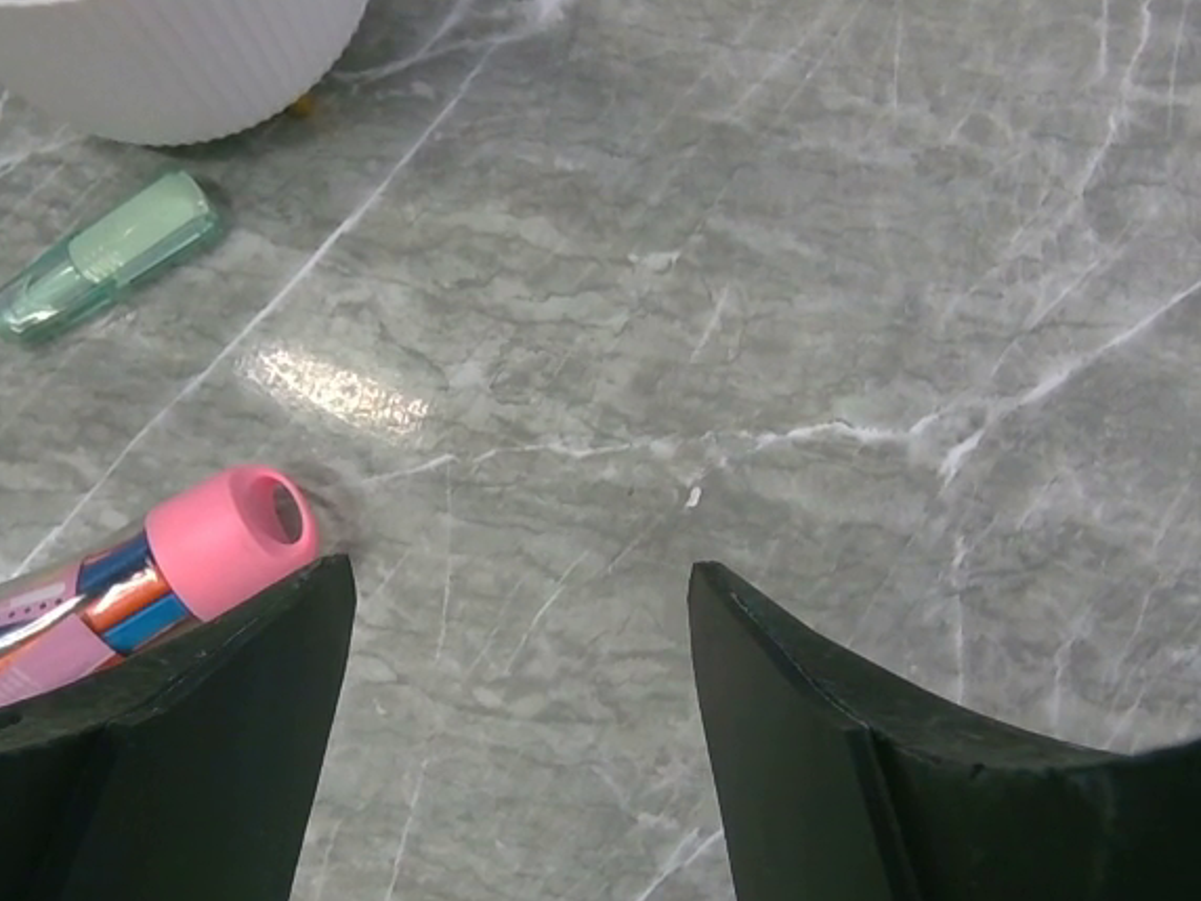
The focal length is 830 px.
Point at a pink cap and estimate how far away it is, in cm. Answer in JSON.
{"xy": [227, 538], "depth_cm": 24.2}
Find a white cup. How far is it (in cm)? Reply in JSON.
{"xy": [135, 59], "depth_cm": 22.4}
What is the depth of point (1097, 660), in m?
0.27
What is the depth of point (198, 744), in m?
0.09
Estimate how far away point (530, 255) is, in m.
0.29
